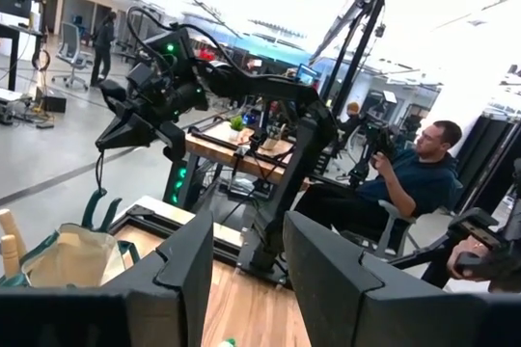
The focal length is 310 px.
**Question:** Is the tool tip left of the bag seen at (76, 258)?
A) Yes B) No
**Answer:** B

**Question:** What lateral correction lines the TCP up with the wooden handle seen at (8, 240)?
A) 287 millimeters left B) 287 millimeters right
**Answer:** A

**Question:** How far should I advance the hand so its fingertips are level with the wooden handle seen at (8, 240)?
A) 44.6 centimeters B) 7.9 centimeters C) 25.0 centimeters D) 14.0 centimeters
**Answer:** C

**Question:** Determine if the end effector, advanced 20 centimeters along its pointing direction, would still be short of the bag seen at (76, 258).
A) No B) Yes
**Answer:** B

